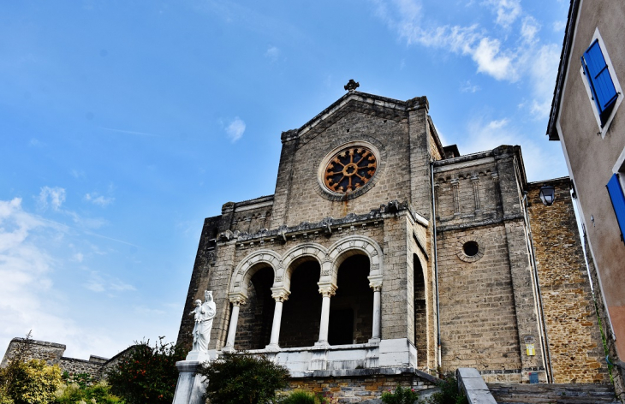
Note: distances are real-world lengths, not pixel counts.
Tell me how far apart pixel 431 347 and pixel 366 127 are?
992cm

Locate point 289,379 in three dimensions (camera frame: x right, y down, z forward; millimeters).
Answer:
(-630, 4931, 13773)

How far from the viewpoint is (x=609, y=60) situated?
8961 millimetres

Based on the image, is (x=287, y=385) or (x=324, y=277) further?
(x=324, y=277)

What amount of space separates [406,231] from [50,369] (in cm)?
1346

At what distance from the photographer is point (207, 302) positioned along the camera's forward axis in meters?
14.4

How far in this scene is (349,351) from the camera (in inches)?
541

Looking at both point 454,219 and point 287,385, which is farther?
point 454,219

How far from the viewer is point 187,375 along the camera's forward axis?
13070mm

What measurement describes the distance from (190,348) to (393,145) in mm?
11101

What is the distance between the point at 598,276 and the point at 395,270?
560cm

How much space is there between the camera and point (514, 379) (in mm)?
14852

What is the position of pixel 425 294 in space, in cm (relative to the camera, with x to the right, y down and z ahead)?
(377, 311, 1662)

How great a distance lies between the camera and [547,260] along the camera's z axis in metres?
18.6

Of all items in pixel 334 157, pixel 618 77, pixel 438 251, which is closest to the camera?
pixel 618 77

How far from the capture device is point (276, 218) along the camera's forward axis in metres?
21.3

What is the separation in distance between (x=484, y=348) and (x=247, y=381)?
813cm

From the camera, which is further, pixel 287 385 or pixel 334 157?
pixel 334 157

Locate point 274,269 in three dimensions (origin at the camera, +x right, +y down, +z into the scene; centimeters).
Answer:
(-126, 222, 1636)

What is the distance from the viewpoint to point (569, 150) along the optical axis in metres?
11.9

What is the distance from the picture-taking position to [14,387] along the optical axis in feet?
55.1

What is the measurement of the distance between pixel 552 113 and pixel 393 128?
8.76 m

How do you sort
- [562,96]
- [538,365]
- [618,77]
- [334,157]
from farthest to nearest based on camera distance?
[334,157], [538,365], [562,96], [618,77]
